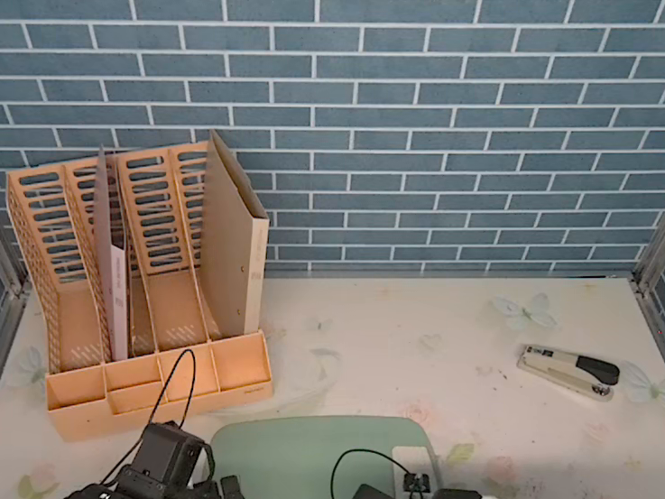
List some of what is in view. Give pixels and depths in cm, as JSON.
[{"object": "beige and black stapler", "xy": [593, 378], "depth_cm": 105.1}, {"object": "white papers in organizer", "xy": [113, 261], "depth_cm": 86.1}]
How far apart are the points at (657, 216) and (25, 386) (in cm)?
112.9
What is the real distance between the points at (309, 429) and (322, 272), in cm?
35.6
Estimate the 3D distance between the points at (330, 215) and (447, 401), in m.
0.383
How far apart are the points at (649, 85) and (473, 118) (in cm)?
25.5
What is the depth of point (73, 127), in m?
1.031
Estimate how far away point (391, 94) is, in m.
0.995
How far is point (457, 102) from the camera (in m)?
0.998
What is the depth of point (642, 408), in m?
1.079
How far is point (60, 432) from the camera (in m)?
0.995
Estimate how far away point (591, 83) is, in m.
0.977
